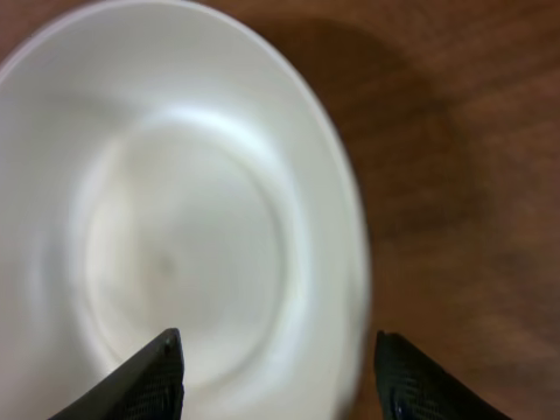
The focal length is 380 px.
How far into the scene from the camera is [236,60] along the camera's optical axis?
0.486 ft

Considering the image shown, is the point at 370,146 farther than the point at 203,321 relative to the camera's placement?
No

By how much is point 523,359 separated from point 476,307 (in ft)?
0.070

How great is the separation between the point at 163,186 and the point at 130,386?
0.133 m

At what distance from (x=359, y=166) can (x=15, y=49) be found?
9.45 inches

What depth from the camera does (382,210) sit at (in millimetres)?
146

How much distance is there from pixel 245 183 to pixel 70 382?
0.124 meters

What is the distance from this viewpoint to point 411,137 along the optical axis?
144 millimetres

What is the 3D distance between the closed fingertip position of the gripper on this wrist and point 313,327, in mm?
60

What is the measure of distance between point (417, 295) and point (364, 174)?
1.98 inches

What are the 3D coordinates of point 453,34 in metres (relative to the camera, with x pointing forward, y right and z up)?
(0.141, 0.066, 0.067)

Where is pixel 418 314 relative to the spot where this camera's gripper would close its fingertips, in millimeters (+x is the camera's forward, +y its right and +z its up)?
(43, 49, -4)

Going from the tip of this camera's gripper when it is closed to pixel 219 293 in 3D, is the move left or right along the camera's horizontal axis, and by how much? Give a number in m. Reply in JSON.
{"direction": "left", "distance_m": 0.029}

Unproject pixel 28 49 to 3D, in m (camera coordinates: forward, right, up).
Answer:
(0.157, -0.104, 0.066)

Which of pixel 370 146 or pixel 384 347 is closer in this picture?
pixel 384 347

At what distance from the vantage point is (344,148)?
15.3 centimetres

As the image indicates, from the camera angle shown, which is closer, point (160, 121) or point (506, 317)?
point (506, 317)

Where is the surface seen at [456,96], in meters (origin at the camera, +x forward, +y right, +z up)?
(0.139, 0.066, 0.043)

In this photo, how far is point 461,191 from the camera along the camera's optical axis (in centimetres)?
13.6

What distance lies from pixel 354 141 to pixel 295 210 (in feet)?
0.122

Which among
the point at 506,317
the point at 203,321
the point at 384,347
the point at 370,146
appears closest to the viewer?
the point at 384,347

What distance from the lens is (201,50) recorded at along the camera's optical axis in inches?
5.93

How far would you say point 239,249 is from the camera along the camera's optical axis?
0.170 meters

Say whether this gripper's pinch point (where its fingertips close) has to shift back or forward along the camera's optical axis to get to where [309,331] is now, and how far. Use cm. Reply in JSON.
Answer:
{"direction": "forward", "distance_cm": 5.8}

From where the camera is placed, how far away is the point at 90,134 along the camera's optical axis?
0.181 meters

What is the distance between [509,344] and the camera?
0.126 meters

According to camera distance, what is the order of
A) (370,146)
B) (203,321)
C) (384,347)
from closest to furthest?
(384,347), (370,146), (203,321)
